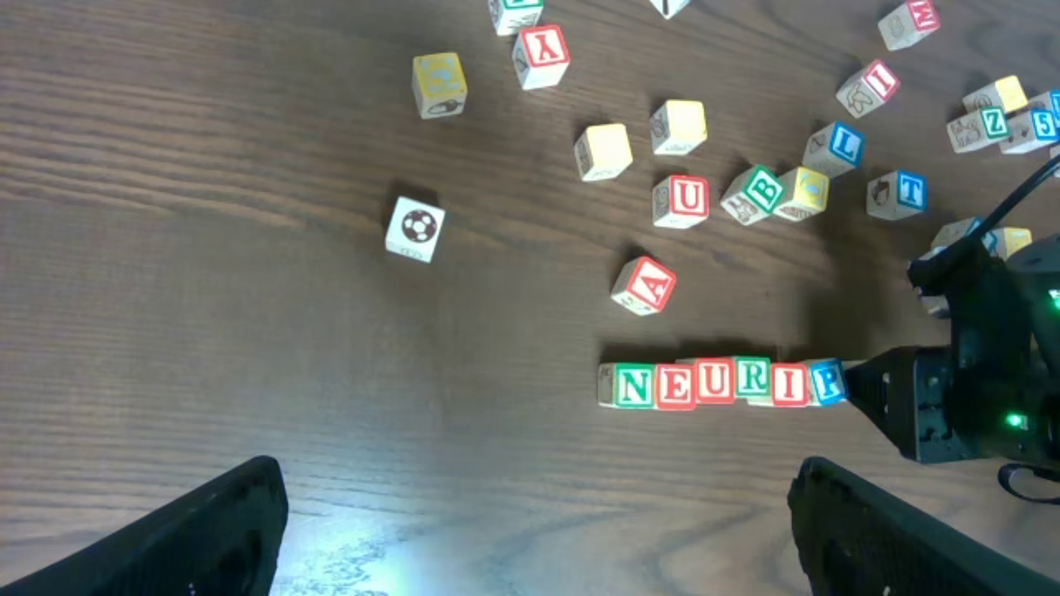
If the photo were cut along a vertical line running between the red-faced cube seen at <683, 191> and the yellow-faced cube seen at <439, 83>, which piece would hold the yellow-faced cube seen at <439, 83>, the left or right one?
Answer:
Left
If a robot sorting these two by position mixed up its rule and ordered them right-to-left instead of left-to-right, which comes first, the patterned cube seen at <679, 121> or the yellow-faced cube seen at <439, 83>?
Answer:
The patterned cube
